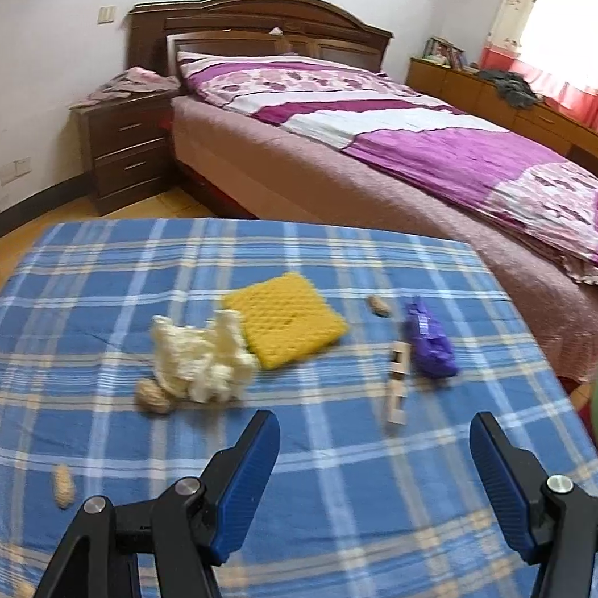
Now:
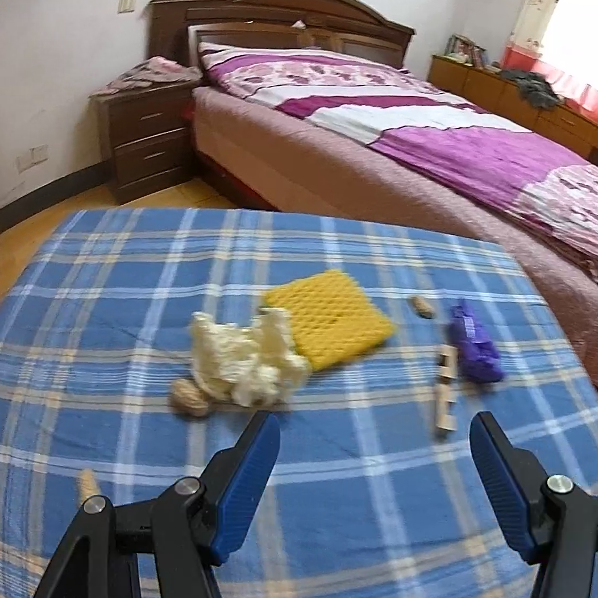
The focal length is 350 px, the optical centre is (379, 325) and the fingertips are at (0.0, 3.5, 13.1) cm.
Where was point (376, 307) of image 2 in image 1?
[330, 307]
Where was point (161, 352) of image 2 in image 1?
[129, 355]
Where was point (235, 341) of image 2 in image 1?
[191, 342]
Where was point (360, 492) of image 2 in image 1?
[310, 484]
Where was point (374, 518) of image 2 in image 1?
[324, 509]
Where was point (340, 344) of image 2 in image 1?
[292, 343]
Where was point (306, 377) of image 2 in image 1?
[256, 374]
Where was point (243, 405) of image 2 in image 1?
[199, 401]
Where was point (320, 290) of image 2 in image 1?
[276, 293]
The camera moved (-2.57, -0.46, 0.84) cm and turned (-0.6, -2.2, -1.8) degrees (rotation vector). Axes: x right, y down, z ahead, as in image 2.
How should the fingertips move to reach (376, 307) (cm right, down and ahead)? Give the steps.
Same point in image 1: (330, 307)
Lens distortion: small
Without the rotation = (330, 307) rotated by (0.6, 2.2, 1.8) degrees = (344, 302)
Parallax in x = 344 − 376 = -32 px
Pixels from centre = 344 − 379 = -35 px
Depth = (focal length × move right − pixels from centre × move ahead) ÷ parallax = (350 × (-2.57) − (-35) × 0.84) ÷ (-32) = (-899.5 − (-29.4)) ÷ (-32) = -870.1 ÷ (-32) = 27.2 cm
Right of the camera = (x − centre x) × depth ÷ focal length = (376 − 379) × 27.2 ÷ 350 = -0.2 cm
Down from the camera = (y − centre y) × depth ÷ focal length = (307 − 325) × 27.2 ÷ 350 = -1.4 cm
Offset = (right, down, depth) − fingertips = (-0.2, -1.4, 27.2) − (0.0, 3.5, 13.1) = (-0.2, -4.9, 14.1) cm
Between the fingers? no
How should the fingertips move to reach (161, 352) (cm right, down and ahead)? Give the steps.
Same point in image 1: (129, 355)
Lens distortion: too large to triangulate
Depth by eye ≈ 20.9 cm
Right of the camera ≈ -15.1 cm
Down from the camera ≈ 1.9 cm
Offset = (right, down, depth) − fingertips = (-15.1, 1.9, 20.9) − (0.0, 3.5, 13.1) = (-15.1, -1.6, 7.8) cm
Between the fingers? no
